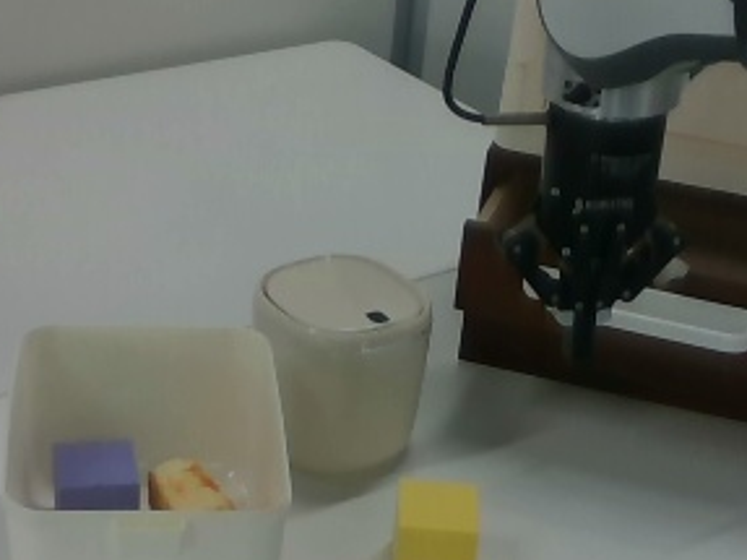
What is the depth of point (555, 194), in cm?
100.5
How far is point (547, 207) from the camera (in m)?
1.007
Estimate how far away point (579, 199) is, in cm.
100.8
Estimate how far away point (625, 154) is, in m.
0.968
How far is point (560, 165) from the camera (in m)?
0.987
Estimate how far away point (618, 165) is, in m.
0.972
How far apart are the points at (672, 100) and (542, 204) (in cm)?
10.5
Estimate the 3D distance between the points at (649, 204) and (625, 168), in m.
0.054
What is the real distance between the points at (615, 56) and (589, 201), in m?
0.207
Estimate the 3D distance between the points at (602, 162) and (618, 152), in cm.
1.1
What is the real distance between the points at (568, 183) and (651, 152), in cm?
5.4
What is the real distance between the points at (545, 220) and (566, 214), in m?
0.014
